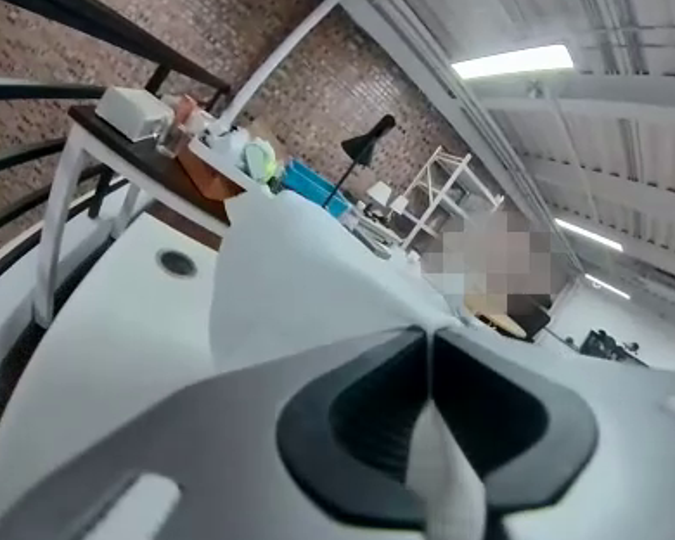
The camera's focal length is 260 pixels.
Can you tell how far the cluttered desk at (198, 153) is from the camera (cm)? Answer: That's 59.6cm.
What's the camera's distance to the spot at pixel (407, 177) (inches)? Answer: It's 122.2in away.
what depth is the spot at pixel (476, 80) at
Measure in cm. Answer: Somewhere near 218.5cm.
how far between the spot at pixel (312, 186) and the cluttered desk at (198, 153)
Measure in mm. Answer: My estimate is 521mm.
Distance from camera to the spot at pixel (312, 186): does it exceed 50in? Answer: no
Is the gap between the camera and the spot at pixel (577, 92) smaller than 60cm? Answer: no
